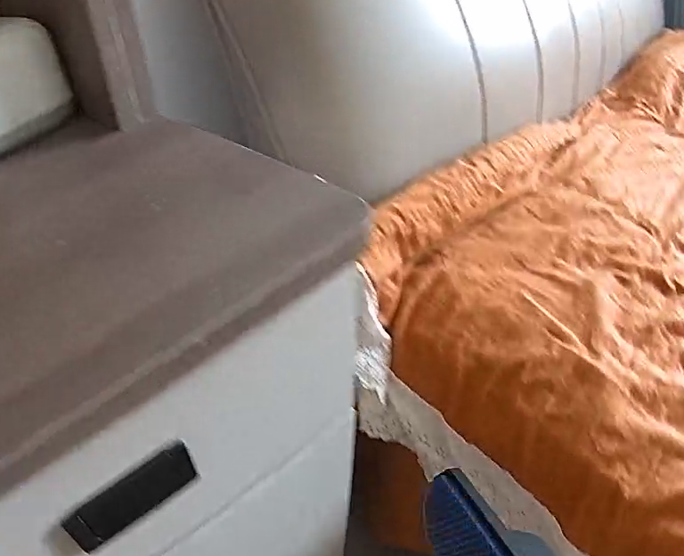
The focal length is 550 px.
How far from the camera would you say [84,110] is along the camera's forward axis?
375 millimetres

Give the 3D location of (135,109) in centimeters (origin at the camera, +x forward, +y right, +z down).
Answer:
(35.2, -13.8, -12.2)

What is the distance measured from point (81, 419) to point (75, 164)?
0.681 feet

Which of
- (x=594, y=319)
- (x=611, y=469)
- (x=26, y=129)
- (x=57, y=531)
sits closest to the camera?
(x=57, y=531)

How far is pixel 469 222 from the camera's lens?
26.09 inches

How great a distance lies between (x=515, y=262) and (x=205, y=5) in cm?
45.2

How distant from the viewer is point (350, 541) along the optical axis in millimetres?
900

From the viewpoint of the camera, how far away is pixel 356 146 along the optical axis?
1.900ft

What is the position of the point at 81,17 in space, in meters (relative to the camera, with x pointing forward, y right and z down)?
(0.304, -0.160, -0.179)

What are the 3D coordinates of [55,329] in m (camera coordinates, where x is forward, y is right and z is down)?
(0.204, -0.118, 0.020)

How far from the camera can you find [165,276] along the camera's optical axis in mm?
227

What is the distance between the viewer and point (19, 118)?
0.334 meters

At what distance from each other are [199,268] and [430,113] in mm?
472

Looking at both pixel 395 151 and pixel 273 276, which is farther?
pixel 395 151

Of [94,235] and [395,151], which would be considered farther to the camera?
[395,151]

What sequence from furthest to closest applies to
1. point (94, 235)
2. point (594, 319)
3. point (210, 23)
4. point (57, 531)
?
1. point (594, 319)
2. point (210, 23)
3. point (94, 235)
4. point (57, 531)

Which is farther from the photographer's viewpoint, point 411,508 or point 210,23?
point 411,508

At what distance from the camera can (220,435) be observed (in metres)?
0.274

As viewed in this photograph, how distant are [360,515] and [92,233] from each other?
83.6 centimetres

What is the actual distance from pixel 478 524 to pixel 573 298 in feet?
1.842

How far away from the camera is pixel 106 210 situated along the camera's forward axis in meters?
0.272

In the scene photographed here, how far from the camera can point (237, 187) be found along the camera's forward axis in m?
0.283

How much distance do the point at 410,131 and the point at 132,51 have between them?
35.7 cm
